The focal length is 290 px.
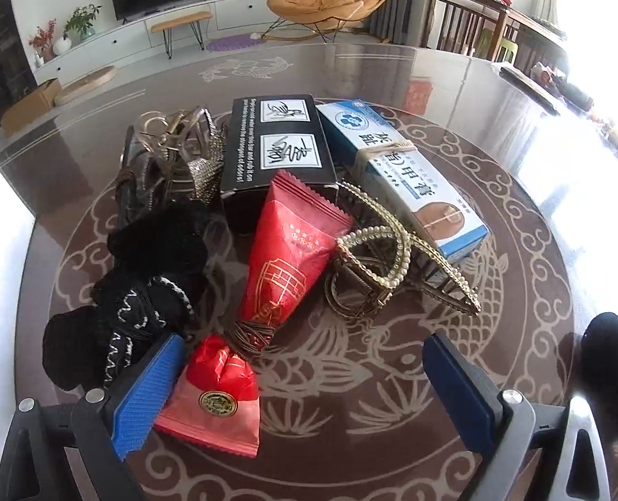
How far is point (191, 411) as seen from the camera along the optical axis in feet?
0.262

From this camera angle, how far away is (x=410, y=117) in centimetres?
19.6

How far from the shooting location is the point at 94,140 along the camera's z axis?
177mm

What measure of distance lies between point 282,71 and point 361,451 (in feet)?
0.960

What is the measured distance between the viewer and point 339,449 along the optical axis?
0.084 meters

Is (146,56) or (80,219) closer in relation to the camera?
(80,219)

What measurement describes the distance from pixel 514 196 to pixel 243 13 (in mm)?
2501

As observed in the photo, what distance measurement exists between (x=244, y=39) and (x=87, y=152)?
2294 millimetres

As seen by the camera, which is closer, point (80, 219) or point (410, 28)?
point (80, 219)

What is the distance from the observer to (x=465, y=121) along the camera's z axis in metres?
0.203

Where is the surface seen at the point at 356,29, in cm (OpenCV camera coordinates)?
(43.0, -193.3, 192.5)

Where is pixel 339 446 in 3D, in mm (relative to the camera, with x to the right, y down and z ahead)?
(11, 70, 85)

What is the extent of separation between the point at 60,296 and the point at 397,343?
0.530 ft

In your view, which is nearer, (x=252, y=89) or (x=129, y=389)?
(x=129, y=389)

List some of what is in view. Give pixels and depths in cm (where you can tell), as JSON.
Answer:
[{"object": "blue-white box", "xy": [401, 163]}, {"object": "small red packet", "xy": [215, 401], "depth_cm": 8.1}, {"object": "pearl hair clip", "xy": [382, 256]}, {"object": "black box", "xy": [275, 140]}, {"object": "patterned table", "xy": [355, 465], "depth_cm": 8.0}, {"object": "long red packet", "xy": [289, 251]}]

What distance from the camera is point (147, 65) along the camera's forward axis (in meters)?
1.605

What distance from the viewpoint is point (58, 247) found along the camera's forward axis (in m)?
0.118

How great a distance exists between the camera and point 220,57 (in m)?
0.269
